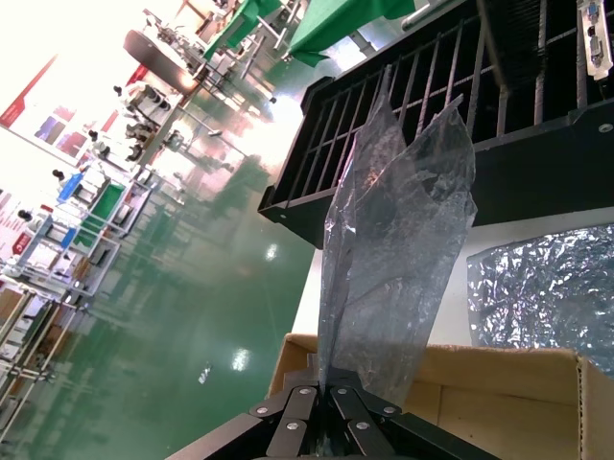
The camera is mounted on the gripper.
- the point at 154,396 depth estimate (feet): 9
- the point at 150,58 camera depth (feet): 22
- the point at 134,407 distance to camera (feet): 10
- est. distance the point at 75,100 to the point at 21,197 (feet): 6
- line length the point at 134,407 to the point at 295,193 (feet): 10
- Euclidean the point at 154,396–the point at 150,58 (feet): 20
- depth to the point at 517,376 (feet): 1
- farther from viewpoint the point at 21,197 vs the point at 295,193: point at 21,197
